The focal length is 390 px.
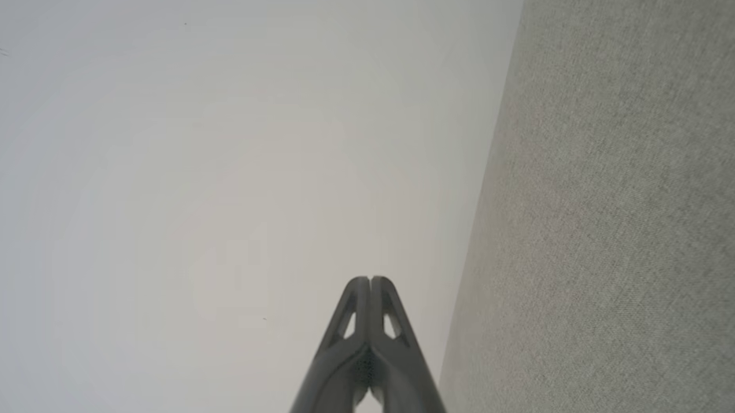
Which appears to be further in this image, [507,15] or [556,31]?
[507,15]

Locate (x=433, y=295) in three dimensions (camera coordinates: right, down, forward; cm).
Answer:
(12.1, 16.3, 70.5)

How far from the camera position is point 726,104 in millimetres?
129

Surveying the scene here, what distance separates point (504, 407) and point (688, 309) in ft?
0.669

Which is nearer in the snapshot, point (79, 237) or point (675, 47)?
point (675, 47)

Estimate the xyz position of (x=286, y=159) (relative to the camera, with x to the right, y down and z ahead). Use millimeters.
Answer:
(-118, -68, 571)

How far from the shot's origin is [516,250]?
29.0cm

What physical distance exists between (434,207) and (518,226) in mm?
344

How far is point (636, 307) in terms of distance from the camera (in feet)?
0.551

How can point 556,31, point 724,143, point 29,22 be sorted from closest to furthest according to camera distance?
1. point 724,143
2. point 556,31
3. point 29,22

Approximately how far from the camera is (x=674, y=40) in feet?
0.496

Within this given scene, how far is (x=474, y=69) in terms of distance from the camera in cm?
54.3

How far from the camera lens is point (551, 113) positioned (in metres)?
0.248

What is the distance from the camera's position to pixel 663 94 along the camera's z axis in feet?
0.512

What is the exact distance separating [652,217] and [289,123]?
467 mm

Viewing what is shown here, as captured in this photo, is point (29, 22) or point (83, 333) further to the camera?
point (83, 333)

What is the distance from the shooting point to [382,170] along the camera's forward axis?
59.5cm

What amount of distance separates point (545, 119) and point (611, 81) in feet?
0.222

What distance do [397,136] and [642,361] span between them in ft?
1.482

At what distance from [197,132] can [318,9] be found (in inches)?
9.05

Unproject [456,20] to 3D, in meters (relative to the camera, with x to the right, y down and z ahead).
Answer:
(0.116, -0.243, 0.514)

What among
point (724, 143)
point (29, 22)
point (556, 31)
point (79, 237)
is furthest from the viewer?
point (79, 237)

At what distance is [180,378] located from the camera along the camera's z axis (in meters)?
0.725
